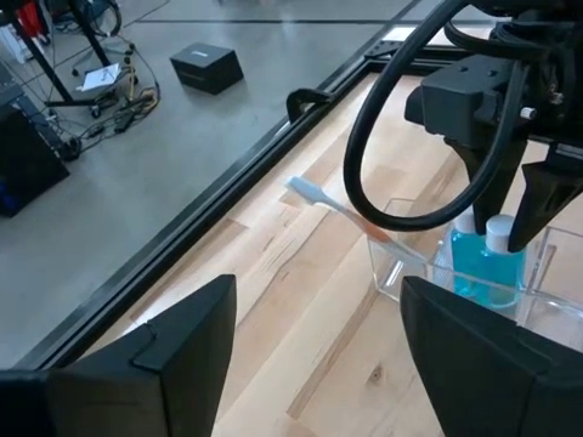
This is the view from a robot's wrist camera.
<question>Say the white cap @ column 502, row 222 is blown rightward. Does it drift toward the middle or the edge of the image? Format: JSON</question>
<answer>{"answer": "the edge"}</answer>
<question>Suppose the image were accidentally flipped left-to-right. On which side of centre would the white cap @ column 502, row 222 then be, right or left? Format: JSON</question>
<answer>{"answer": "left"}</answer>
